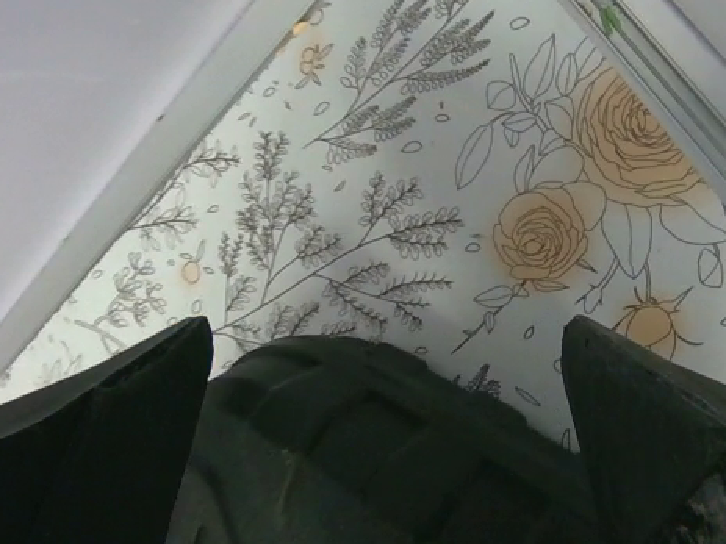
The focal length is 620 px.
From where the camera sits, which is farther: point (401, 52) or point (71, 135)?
point (71, 135)

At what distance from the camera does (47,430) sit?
82 millimetres

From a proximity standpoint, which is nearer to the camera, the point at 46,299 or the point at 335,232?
the point at 335,232

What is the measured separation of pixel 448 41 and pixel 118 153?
148 millimetres

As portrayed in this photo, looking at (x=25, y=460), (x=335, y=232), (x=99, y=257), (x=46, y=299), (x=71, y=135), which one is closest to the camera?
(x=25, y=460)

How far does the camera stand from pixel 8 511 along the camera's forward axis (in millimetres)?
73

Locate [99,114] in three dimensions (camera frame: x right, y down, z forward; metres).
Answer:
(-0.098, -0.059, 0.229)

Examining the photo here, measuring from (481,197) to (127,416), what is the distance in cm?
11.5

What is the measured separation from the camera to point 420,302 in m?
0.193

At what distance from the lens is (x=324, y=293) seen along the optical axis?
8.36 inches

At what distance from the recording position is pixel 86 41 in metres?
0.196

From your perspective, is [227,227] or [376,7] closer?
[376,7]

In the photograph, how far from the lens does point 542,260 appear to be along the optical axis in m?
0.172

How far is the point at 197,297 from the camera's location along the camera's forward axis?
9.62 inches

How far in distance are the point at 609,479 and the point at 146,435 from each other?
87mm

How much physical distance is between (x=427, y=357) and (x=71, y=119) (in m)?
0.153

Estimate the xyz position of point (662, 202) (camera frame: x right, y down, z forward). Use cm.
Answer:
(7.7, -1.8, 15.4)

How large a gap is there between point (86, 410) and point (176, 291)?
164mm

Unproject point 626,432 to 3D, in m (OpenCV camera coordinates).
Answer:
(0.047, 0.028, 0.107)

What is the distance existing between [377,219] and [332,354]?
4.6cm

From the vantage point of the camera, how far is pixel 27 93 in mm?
200

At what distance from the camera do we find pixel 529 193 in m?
0.172

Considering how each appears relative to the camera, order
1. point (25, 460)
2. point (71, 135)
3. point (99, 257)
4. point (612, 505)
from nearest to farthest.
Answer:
point (25, 460) < point (612, 505) < point (71, 135) < point (99, 257)
